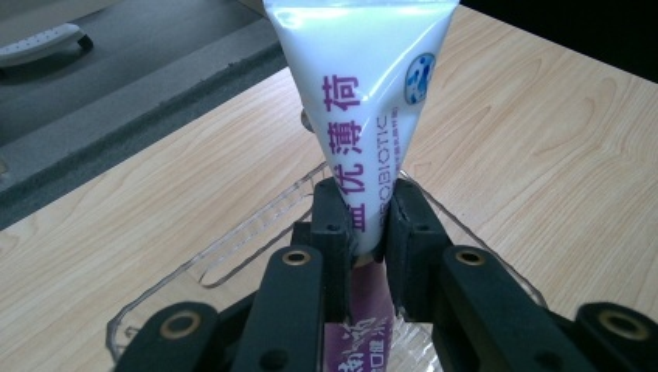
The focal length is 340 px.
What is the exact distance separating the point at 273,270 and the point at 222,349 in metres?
0.017

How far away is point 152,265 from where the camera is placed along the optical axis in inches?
9.15

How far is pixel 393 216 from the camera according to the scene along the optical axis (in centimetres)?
8.8

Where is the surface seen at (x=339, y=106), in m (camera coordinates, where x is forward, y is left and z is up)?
(0.076, -0.002, 0.018)

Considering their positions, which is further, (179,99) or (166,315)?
(179,99)

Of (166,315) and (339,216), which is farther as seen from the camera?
(339,216)

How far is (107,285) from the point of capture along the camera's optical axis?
0.225m

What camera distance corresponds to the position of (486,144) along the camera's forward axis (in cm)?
28.1

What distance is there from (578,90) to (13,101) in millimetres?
1731

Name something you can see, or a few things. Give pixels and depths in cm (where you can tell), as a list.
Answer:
- clear plastic box (233, 239)
- white tube (365, 117): 7.7 cm

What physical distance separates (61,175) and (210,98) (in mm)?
534

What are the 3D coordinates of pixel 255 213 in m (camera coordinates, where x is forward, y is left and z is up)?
(0.253, 0.056, -0.020)

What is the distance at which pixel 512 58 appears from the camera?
1.137ft

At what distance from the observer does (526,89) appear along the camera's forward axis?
319 millimetres

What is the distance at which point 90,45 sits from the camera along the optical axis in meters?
1.445

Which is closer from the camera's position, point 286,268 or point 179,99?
point 286,268

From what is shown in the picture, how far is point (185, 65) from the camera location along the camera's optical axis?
53.22 inches
